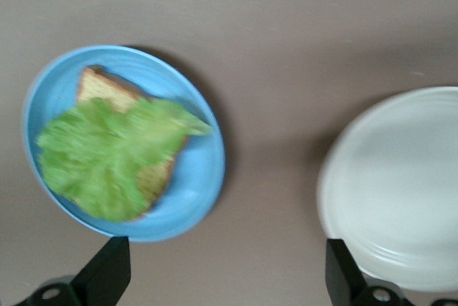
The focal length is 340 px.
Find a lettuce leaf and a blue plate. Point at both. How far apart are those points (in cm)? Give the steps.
Lettuce leaf: pixel (96, 146), depth ≈ 29.9 cm
Blue plate: pixel (190, 196), depth ≈ 33.6 cm
Difference in the image plane ≈ 9.4 cm
Depth difference = 33.6 − 29.9 = 3.7 cm
Total distance = √(difference in the image plane² + depth difference²) = √(9.4² + 3.7²) = 10.1 cm
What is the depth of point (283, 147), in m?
0.311
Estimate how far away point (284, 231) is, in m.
0.337
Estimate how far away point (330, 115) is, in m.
0.296
